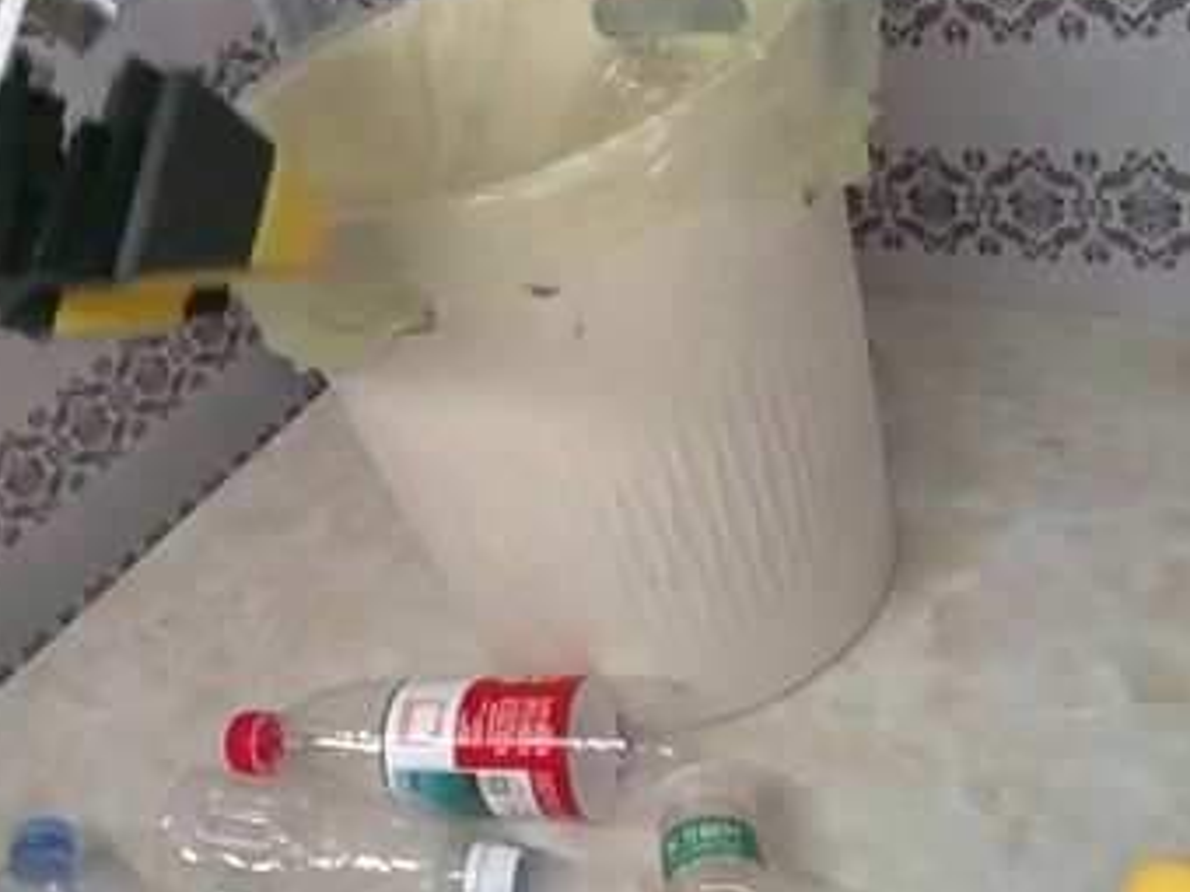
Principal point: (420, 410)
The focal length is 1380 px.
Report x, y, z in inches for the red-labelled bottle, relative to the camera, with axes x right, y down, z forward. (2.2, 5.6, 22.9)
